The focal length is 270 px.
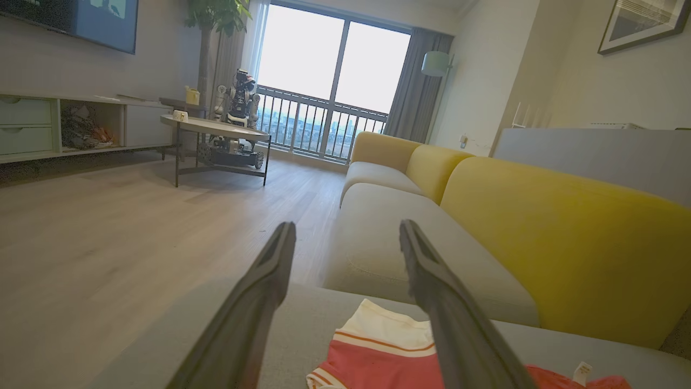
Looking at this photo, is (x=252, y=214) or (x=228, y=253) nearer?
(x=228, y=253)

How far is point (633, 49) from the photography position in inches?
46.61

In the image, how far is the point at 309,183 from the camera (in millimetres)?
2683

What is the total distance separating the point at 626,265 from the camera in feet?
1.868

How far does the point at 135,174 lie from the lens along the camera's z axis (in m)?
1.897

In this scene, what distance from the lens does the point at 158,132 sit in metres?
2.187

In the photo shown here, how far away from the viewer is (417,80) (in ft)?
11.085

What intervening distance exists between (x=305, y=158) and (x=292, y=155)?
18.0 centimetres

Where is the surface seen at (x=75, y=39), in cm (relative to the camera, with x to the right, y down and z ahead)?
(-183.8, -100.9, 170.3)

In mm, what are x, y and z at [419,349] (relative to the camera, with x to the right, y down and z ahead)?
(108, 234, 375)

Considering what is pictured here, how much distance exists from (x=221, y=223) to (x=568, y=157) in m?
1.737

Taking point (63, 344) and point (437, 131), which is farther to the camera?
point (437, 131)

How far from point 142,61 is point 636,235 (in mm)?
3194

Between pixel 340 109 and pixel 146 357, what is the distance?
3.469 meters

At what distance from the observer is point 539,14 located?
1.605 meters

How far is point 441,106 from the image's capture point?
10.156ft

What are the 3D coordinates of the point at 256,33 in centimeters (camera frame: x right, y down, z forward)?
(-110.9, -194.6, 334.5)

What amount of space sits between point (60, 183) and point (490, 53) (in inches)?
122.80

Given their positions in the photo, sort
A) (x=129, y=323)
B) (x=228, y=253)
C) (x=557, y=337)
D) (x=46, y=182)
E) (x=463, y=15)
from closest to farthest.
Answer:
(x=557, y=337) → (x=129, y=323) → (x=228, y=253) → (x=46, y=182) → (x=463, y=15)

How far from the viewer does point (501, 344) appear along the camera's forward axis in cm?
5.7

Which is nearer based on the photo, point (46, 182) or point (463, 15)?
point (46, 182)

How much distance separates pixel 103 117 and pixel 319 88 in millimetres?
2320

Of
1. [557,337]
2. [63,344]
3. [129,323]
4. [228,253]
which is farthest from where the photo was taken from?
[228,253]
